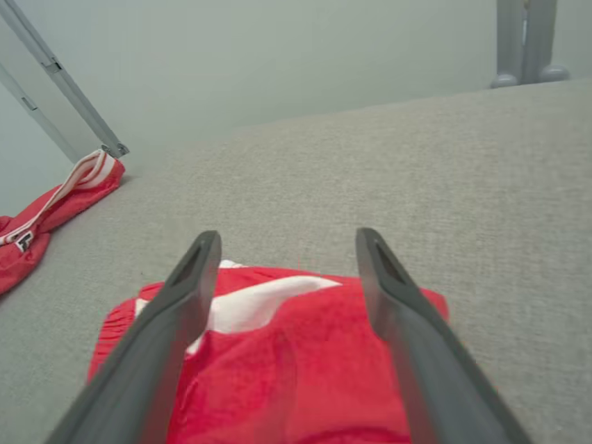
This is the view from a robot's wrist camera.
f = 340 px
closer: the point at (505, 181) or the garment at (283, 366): the garment at (283, 366)
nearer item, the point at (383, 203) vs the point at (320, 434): the point at (320, 434)
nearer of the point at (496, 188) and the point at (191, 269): the point at (191, 269)
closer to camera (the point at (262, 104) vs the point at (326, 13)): the point at (326, 13)
